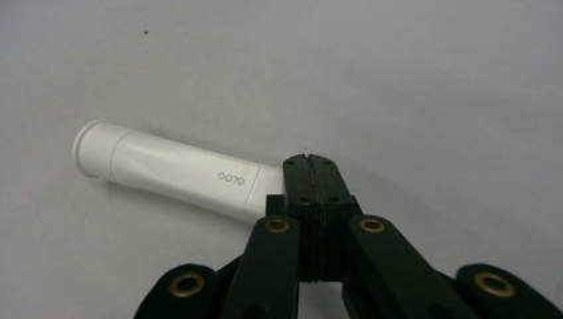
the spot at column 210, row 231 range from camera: 0.12 metres
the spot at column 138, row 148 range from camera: 0.12 metres
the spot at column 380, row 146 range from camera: 0.13 metres
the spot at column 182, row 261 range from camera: 0.11 metres
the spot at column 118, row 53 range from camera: 0.18 metres
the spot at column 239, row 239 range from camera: 0.11 metres
